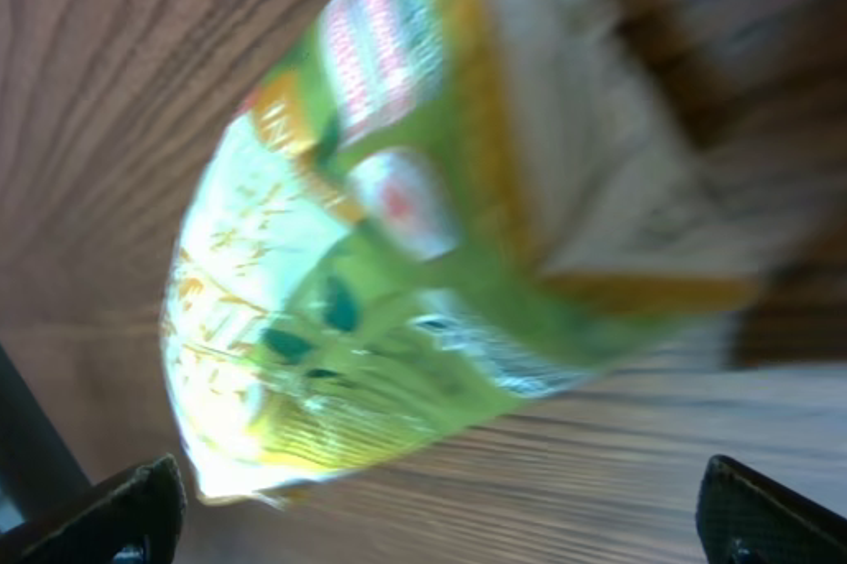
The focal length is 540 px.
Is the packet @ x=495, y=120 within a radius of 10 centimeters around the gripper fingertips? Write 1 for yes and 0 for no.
1
